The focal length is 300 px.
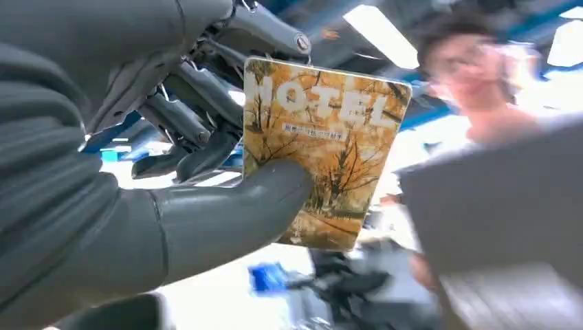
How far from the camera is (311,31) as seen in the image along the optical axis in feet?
7.84

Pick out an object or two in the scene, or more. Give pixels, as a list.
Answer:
- orange card [323,147]
